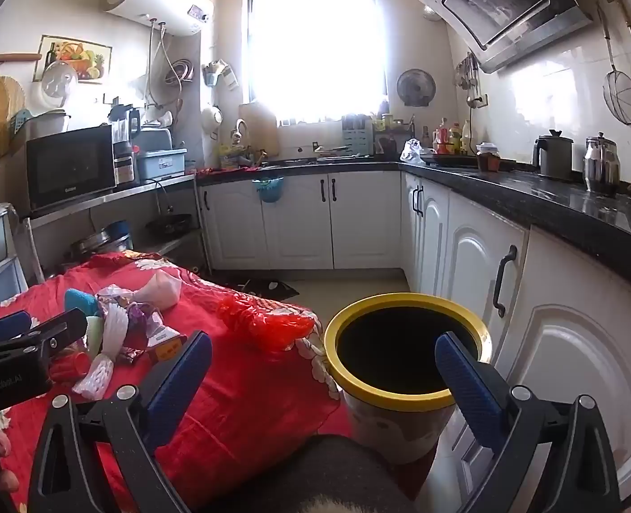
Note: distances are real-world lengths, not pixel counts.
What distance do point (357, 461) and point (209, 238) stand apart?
69.67 inches

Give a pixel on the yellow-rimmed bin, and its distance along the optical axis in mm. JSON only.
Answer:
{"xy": [403, 354], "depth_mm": 532}

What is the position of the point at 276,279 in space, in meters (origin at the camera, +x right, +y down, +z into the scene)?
(-0.259, 0.156, 1.832)

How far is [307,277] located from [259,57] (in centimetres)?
191.2

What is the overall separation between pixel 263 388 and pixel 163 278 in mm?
258

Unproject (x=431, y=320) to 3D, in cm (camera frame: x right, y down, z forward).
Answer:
(22.7, 12.5, 49.4)

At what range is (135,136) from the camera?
3.586 ft

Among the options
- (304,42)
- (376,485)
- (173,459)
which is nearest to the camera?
(173,459)

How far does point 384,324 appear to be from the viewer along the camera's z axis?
20.51 inches

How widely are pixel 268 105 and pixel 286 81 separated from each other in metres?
0.272

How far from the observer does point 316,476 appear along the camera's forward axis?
21.6 centimetres

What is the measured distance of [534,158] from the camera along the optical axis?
2.159ft

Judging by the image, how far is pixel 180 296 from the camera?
471mm

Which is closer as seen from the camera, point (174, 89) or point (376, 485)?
point (376, 485)

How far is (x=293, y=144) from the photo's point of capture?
6.675 feet

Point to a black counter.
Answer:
(573, 206)

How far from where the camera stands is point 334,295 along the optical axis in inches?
63.66

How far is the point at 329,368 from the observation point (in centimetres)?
36.2

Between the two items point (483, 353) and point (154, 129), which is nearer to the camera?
point (483, 353)
